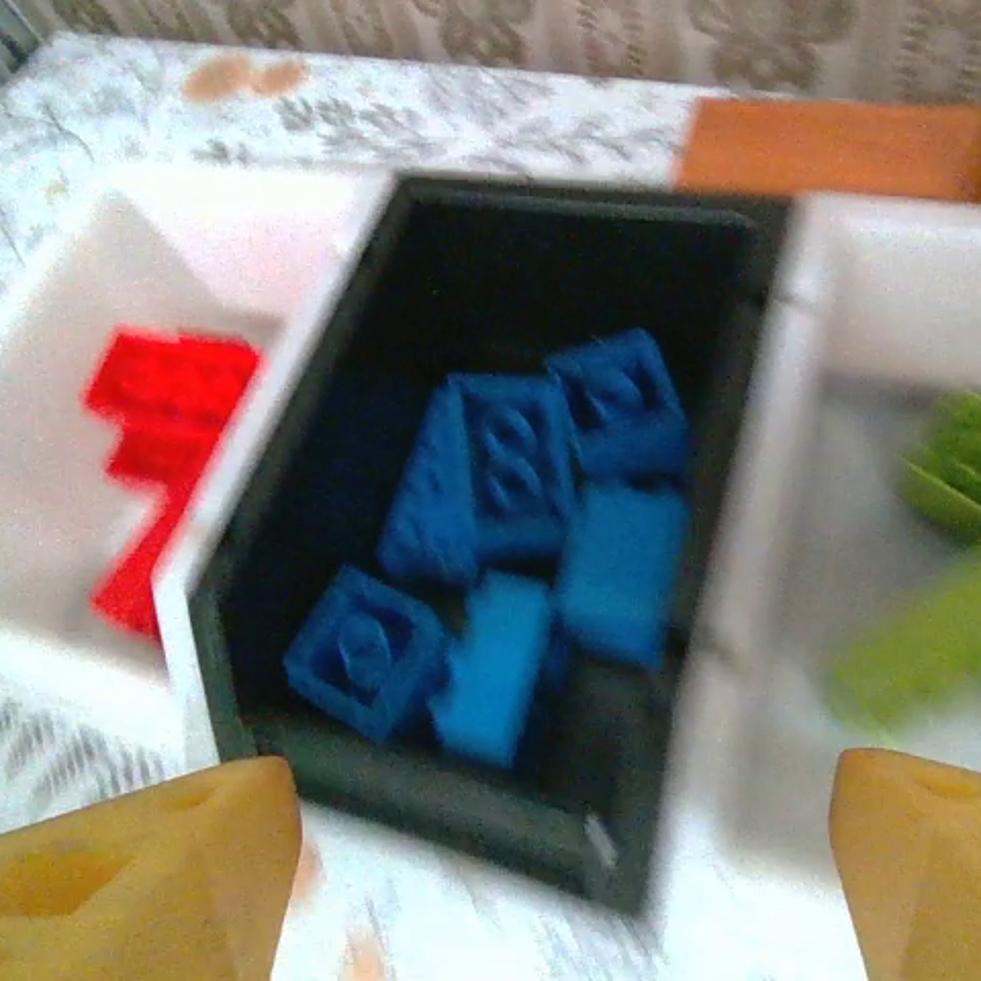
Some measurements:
| L/R offset to the black bin located at (511, 246) | Left 1.3 centimeters |
| TCP to the black bin located at (511, 246) along tool axis | 17.9 centimeters |
